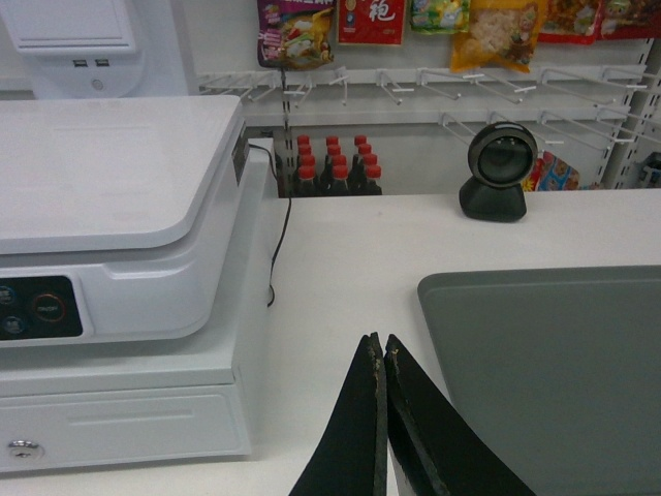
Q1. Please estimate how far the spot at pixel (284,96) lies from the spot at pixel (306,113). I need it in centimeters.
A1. 6.3 cm.

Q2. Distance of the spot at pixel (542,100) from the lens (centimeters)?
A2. 103.6 cm.

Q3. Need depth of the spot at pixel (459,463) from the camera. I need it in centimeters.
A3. 6.4 cm.

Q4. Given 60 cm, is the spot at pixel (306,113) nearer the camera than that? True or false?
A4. False.

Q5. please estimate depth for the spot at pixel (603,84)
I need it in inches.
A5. 40.4 in.

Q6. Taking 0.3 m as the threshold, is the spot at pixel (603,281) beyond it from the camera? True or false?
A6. True.

